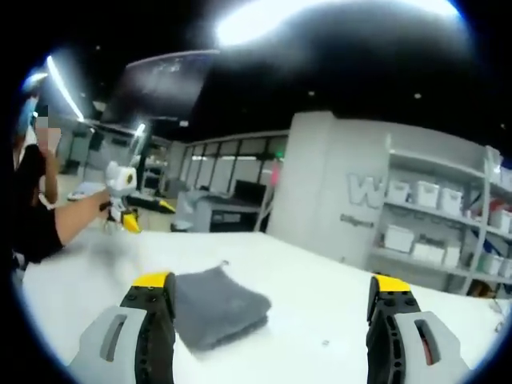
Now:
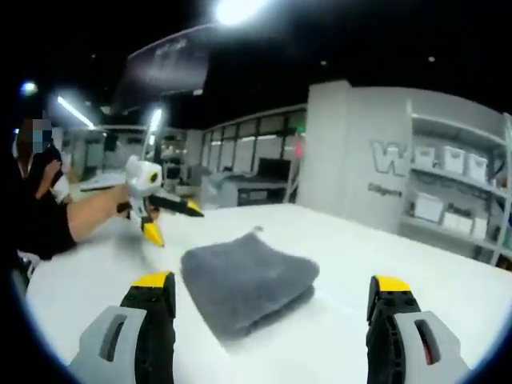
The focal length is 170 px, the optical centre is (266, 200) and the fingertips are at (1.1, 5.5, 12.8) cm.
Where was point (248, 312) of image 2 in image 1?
[214, 331]
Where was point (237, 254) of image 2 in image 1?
[205, 283]
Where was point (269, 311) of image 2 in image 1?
[230, 332]
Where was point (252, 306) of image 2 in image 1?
[217, 326]
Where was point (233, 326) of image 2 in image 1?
[202, 340]
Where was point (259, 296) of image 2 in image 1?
[222, 319]
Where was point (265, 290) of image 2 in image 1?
[227, 314]
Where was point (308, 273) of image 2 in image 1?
[262, 305]
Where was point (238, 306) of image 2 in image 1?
[205, 324]
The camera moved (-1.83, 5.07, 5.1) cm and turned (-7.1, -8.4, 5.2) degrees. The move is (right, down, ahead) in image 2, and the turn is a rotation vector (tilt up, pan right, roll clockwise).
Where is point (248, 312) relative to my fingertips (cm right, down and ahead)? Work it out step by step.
In image 1: (214, 331)
Lens distortion: too large to triangulate
Depth ≈ 16.7 cm
Right of the camera ≈ -2.2 cm
Down from the camera ≈ 13.1 cm
From the fingertips = (right, down, depth) - fingertips = (-2.2, 13.1, 16.7) - (1.1, 5.5, 12.8) = (-3.3, 7.6, 3.9) cm
Would the fingertips close on that exact spot? no
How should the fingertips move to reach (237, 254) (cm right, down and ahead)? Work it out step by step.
In image 1: (205, 283)
Lens distortion: too large to triangulate
Depth ≈ 27.3 cm
Right of the camera ≈ -5.0 cm
Down from the camera ≈ 9.2 cm
From the fingertips = (right, down, depth) - fingertips = (-5.0, 9.2, 27.3) - (1.1, 5.5, 12.8) = (-6.1, 3.7, 14.5) cm
Would the fingertips close on that exact spot? no
